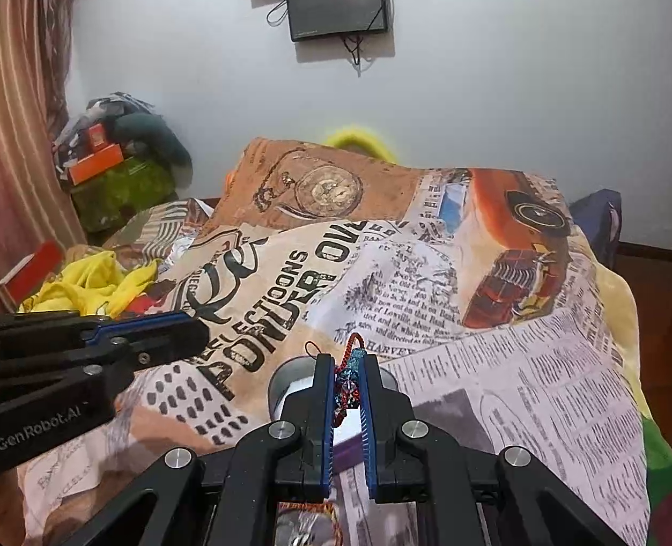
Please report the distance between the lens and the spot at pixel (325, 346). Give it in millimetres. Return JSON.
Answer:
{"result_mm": 309}
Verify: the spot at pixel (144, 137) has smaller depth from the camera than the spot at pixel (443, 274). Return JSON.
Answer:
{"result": false}
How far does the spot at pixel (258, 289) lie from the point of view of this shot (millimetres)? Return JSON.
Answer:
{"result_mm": 376}
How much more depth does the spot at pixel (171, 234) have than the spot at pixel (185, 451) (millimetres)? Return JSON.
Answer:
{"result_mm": 896}
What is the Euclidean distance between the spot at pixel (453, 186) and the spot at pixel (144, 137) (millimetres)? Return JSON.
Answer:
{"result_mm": 1438}
